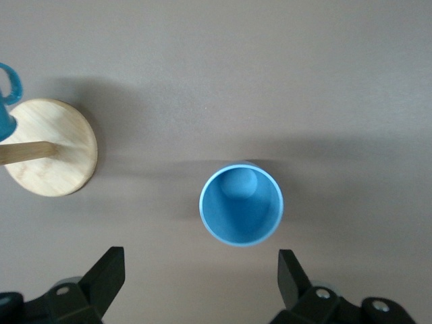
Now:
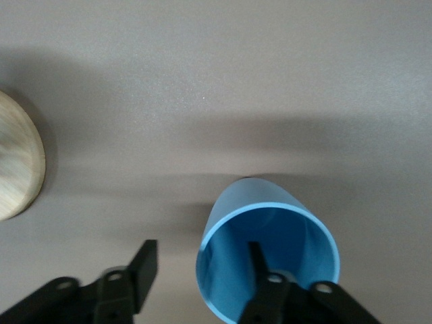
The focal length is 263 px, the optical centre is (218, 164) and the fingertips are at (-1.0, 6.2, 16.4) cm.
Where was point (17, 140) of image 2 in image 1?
[80, 137]
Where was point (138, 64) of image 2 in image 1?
[161, 86]
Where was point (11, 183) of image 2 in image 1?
[75, 168]
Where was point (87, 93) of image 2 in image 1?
[127, 106]
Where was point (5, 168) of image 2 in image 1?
[72, 157]
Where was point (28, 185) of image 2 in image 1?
[86, 168]
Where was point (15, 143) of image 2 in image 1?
[79, 140]
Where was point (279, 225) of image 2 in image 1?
[257, 195]
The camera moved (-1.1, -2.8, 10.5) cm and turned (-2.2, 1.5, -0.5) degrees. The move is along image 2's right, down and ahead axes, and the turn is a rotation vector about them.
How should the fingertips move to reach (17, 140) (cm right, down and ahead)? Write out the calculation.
In image 1: (80, 137)
Lens distortion: small
Without the rotation = (80, 137) rotated by (2.2, -1.5, 0.5) degrees = (71, 125)
Disparity in x = 71 − 17 = 54 px
Pixels from centre = 71 − 218 = -147 px
Depth = (focal length × move right − pixels from centre × move ahead) ÷ disparity = (263 × (-1.1) − (-147) × 10.5) ÷ 54 = (-289.3 − (-1543.5)) ÷ 54 = 1254.2 ÷ 54 = 23.2 cm
Right of the camera ≈ -18.0 cm
Down from the camera ≈ -2.2 cm
Offset = (right, down, depth) − fingertips = (-18.0, -2.2, 23.2) − (-1.0, 6.2, 16.4) = (-17.0, -8.4, 6.8) cm
Between the fingers? no
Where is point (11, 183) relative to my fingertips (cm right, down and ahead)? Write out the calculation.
In image 1: (75, 168)
Lens distortion: small
Without the rotation = (75, 168) rotated by (2.2, -1.5, 0.5) degrees = (66, 157)
Disparity in x = 66 − 11 = 55 px
Pixels from centre = 66 − 218 = -152 px
Depth = (focal length × move right − pixels from centre × move ahead) ÷ disparity = (263 × (-1.1) − (-152) × 10.5) ÷ 55 = (-289.3 − (-1596)) ÷ 55 = 1306.7 ÷ 55 = 23.8 cm
Right of the camera ≈ -18.9 cm
Down from the camera ≈ 1.7 cm
Offset = (right, down, depth) − fingertips = (-18.9, 1.7, 23.8) − (-1.0, 6.2, 16.4) = (-17.9, -4.5, 7.4) cm
Between the fingers? no
